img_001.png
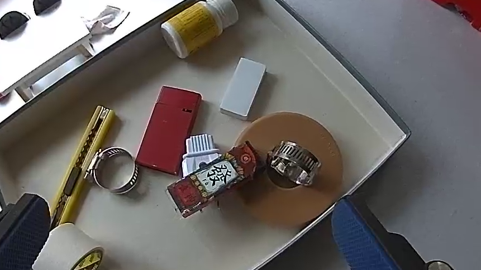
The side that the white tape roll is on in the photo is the left.
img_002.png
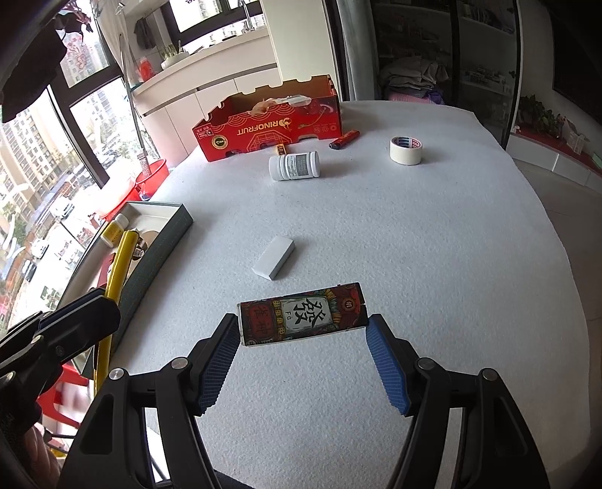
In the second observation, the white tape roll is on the right.
